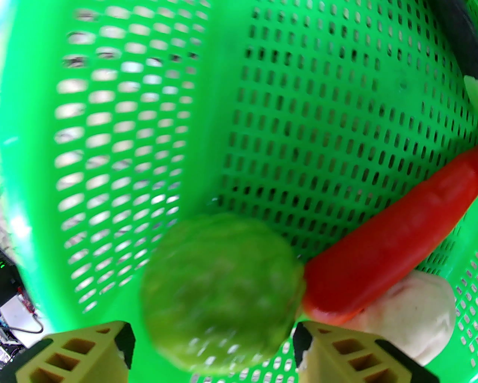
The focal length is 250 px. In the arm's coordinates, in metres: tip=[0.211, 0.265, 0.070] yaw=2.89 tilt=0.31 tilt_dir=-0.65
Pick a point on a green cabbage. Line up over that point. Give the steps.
Green cabbage: at (220, 292)
Going straight down, the gripper lands at: (221, 318)
Error right in the picture ~ 0.000 m
Error up in the picture ~ 0.016 m
Picture right, in the arm's axes = (cos(yaw), sin(yaw)) = (cos(2.89), sin(2.89)) = (-0.969, 0.249)
Picture up, in the arm's axes = (-sin(yaw), cos(yaw)) = (-0.249, -0.969)
Move = error right * picture right + error up * picture up = 0.000 * (-0.969, 0.249) + 0.016 * (-0.249, -0.969) = (-0.004, -0.016) m
Target = tip + move = (0.211, 0.265) + (-0.004, -0.016) = (0.207, 0.249) m
Distance to move = sqrt((-0.004)**2 + (-0.016)**2) = 0.016 m
Already lined up (within 0.02 m)? 0.016 < 0.02, so yes
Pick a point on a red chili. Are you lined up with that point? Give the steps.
Red chili: at (384, 250)
Going straight down, the gripper lands at: (221, 318)
Error right in the picture ~ 0.071 m
Error up in the picture ~ 0.018 m
Picture right, in the arm's axes = (cos(yaw), sin(yaw)) = (cos(2.89), sin(2.89)) = (-0.969, 0.249)
Picture up, in the arm's axes = (-sin(yaw), cos(yaw)) = (-0.249, -0.969)
Move = error right * picture right + error up * picture up = 0.071 * (-0.969, 0.249) + 0.018 * (-0.249, -0.969) = (-0.073, 0.000) m
Target = tip + move = (0.211, 0.265) + (-0.073, 0.000) = (0.138, 0.265) m
Distance to move = sqrt((-0.073)**2 + 0.000**2) = 0.073 m
Lined up (within 0.02 m)? 0.073 >= 0.02, so no
